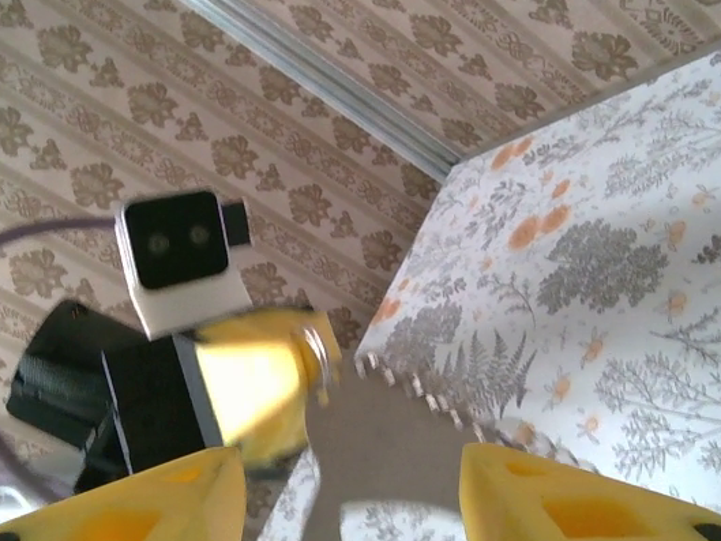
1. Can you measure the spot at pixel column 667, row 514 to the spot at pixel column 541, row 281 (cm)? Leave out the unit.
42.2
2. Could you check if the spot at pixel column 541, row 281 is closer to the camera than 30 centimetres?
nope
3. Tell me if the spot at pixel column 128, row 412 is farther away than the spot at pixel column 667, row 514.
yep
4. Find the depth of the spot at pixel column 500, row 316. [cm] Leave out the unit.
49.6
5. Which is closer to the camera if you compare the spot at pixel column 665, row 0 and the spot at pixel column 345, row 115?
spot at pixel column 665, row 0
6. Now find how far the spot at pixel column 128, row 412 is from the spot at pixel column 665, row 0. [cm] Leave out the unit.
52.7
